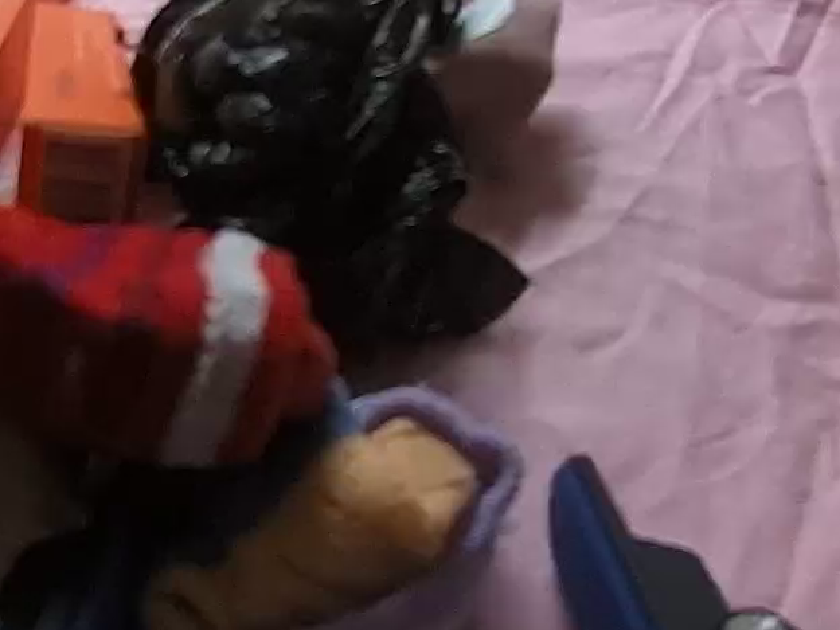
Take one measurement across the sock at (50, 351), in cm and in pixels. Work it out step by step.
Physical size ≈ 2.2 cm
Edge pixels: (33, 430), (80, 225)
Size in pixels = √((80 − 33)² + (430 − 225)²) = 210 px
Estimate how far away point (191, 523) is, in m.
0.095
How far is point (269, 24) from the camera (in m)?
0.147
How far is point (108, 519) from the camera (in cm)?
9.3
